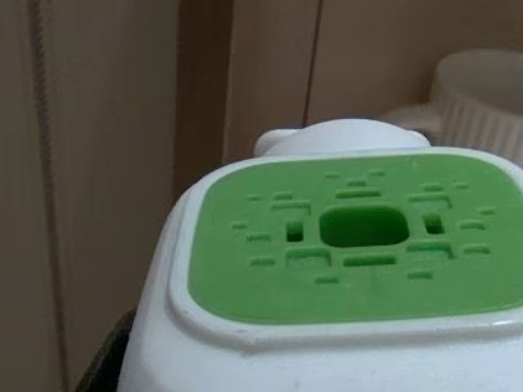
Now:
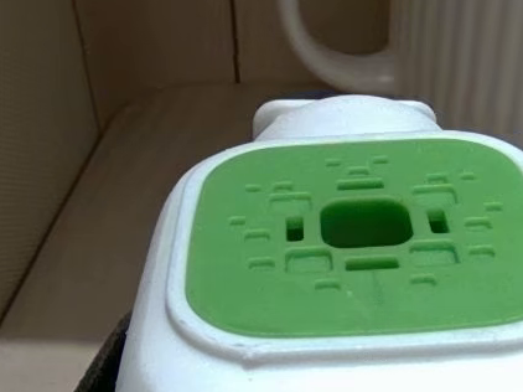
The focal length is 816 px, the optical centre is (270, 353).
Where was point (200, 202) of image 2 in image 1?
on the gripper
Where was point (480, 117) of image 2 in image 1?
hidden
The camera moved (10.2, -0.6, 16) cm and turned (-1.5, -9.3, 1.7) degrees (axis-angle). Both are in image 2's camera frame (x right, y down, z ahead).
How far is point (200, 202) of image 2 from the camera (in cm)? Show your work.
In image 1: it moves with the camera, so can't triangulate
Estimated depth ≈ 8.1 cm
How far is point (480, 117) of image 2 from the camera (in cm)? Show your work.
In image 1: hidden, so can't triangulate
Estimated depth ≈ 21.7 cm
